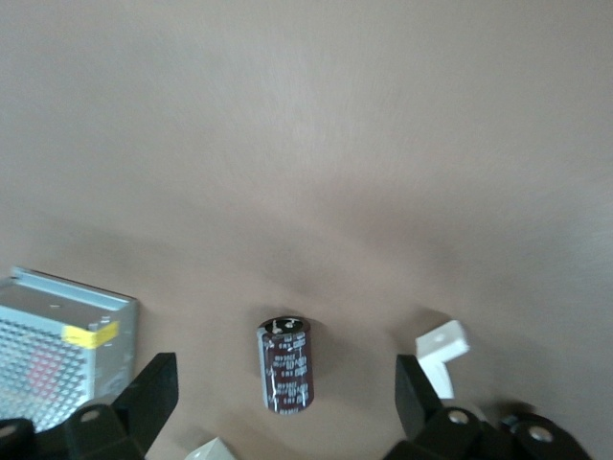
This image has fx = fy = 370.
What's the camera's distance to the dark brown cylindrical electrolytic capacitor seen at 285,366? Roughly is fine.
8 in
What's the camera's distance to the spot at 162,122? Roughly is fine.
8 in
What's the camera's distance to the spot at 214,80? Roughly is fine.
8 in
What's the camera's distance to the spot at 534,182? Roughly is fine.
7 in
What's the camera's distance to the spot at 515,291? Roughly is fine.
8 in
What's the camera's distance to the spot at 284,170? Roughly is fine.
8 in
